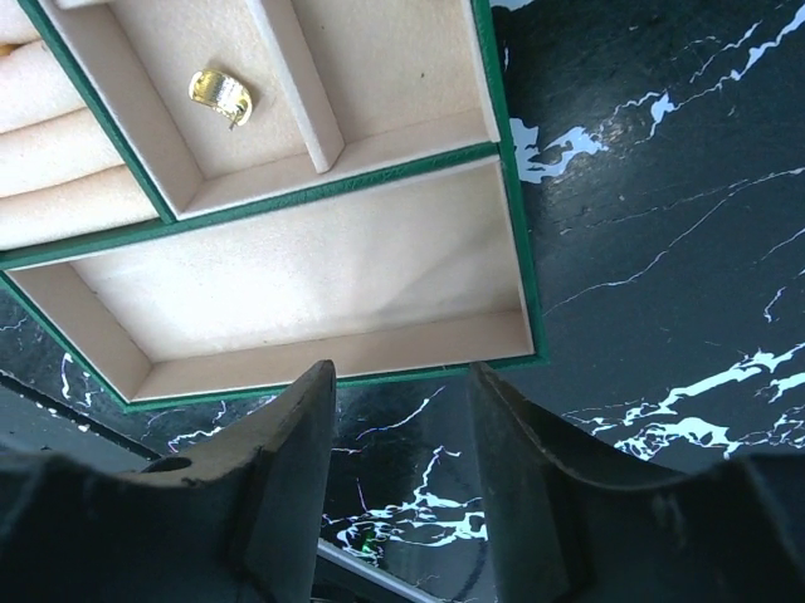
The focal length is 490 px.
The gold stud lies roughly 9.0 centimetres from the fingertips.
